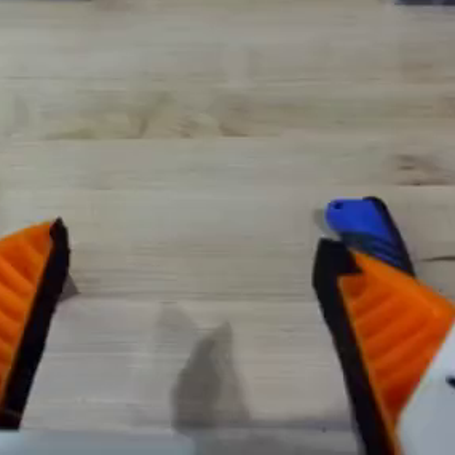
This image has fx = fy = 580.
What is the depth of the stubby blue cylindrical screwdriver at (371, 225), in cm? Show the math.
Real size ≈ 5.8 cm
Edges: (326, 205), (403, 240)
Size in pixels = √((403 − 326)² + (240 − 205)²) = 85 px
Depth = focal length × real size ÷ size in pixels = 580 × 5.8 ÷ 85 = 39.6 cm
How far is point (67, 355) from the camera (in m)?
0.43
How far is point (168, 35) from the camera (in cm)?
52.5
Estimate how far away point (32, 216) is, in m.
0.48
